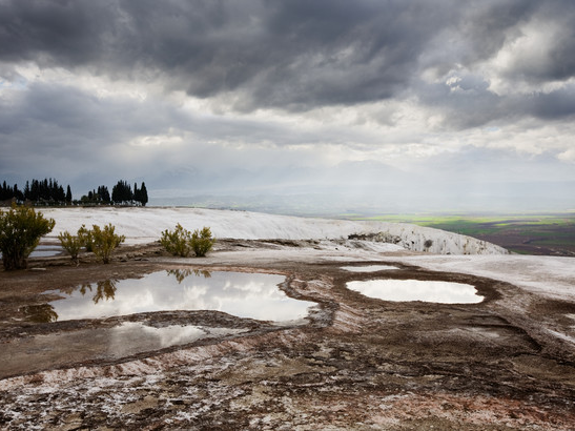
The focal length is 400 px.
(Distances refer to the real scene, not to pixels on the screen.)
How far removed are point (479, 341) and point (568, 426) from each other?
320 cm

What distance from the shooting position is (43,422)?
3.94m

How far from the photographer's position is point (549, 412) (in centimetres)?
410

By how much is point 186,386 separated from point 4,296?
8.04 meters

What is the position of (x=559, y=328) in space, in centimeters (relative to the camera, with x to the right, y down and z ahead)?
(526, 219, 774)

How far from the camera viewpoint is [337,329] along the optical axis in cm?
756

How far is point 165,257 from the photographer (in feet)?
70.1

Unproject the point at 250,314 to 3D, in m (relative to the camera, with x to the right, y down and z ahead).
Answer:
(-0.82, 2.21, 8.81)

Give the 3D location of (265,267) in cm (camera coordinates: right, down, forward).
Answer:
(-89, 211, 1604)

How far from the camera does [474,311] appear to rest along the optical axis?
902cm

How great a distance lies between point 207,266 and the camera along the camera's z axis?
16.8 metres

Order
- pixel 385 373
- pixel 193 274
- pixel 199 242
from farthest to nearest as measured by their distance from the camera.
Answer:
pixel 199 242 > pixel 193 274 > pixel 385 373

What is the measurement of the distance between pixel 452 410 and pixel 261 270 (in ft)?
36.7

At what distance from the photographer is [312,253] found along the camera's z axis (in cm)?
2306

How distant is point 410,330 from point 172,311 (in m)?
5.01

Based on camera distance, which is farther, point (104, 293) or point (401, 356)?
point (104, 293)

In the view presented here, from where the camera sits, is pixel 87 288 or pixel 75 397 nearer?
pixel 75 397

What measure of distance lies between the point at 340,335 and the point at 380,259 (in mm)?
14816

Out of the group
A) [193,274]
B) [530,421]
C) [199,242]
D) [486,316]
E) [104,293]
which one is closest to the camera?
[530,421]

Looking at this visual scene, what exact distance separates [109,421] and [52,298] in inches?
300

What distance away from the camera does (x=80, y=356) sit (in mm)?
5904

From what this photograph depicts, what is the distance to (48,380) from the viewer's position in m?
5.02

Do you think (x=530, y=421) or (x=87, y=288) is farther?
(x=87, y=288)
